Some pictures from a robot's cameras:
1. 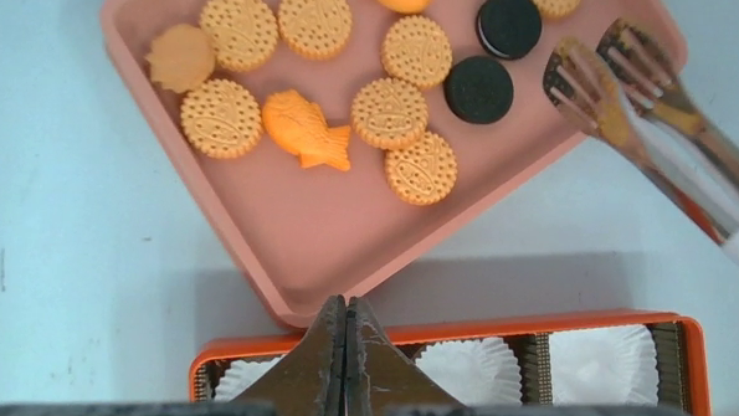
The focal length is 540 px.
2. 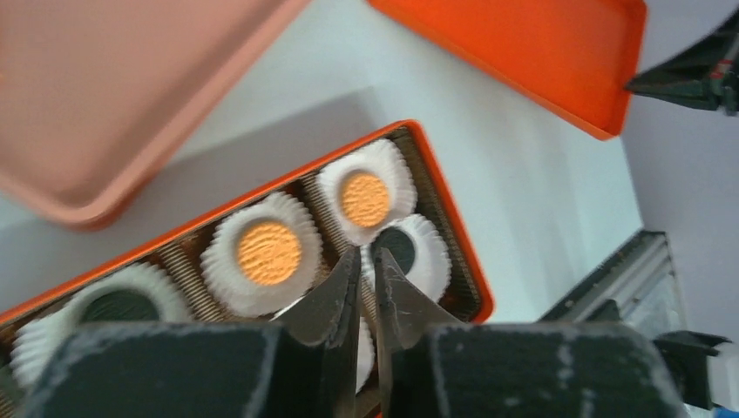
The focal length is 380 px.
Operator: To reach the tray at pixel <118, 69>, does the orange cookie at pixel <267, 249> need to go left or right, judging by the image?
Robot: left
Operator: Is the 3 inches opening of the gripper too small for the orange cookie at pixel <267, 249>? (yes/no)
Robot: no
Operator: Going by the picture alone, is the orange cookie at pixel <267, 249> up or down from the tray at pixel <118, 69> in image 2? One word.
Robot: down
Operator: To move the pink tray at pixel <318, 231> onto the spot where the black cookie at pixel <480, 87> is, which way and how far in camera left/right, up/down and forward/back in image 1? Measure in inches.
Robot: right by 4.2 inches; up by 3.8 inches; forward by 0.6 inches
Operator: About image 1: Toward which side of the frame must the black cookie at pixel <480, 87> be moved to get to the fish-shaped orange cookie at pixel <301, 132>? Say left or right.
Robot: left
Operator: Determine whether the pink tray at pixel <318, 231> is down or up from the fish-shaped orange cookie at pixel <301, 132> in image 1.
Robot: down
